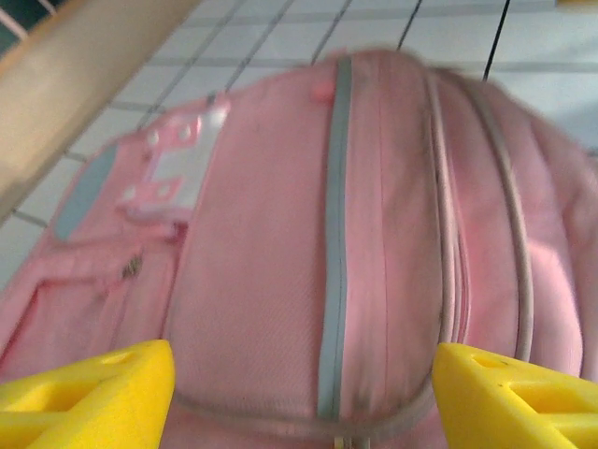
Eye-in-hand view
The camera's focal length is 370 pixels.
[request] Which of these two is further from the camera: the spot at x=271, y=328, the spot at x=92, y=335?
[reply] The spot at x=92, y=335.
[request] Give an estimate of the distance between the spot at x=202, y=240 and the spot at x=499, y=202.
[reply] They're about 160 millimeters apart.
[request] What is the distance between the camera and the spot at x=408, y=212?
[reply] Looks like 169 millimeters.
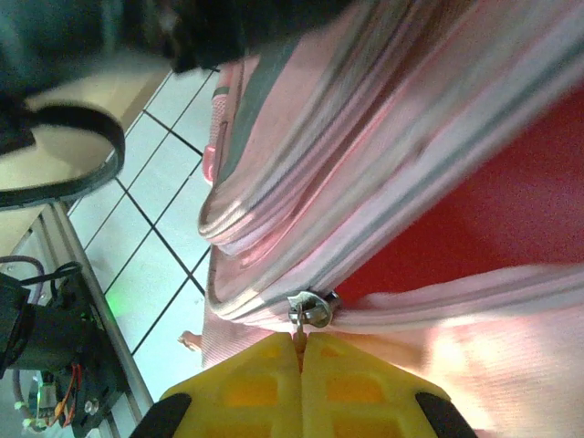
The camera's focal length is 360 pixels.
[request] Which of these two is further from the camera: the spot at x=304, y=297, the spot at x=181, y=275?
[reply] The spot at x=181, y=275.
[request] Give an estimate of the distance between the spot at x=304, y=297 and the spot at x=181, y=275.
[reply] They're about 289 millimeters apart.
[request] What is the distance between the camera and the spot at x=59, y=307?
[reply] Looks like 433 millimeters.
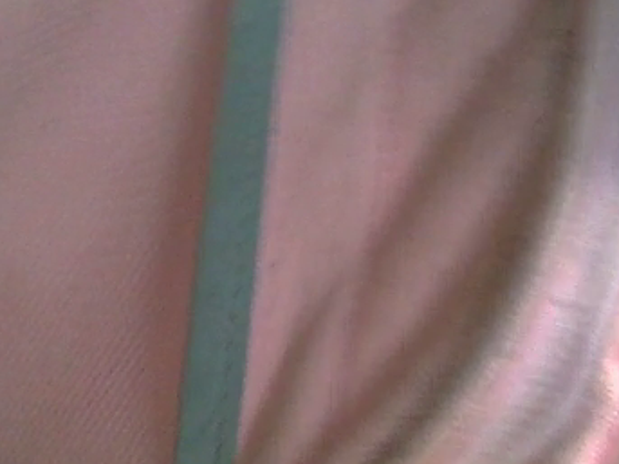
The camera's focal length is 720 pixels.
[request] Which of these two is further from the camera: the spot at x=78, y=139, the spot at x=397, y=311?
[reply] The spot at x=78, y=139.
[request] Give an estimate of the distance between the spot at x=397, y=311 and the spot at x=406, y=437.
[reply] They're about 18 millimeters apart.
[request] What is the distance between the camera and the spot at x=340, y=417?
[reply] Looks like 89 millimeters.
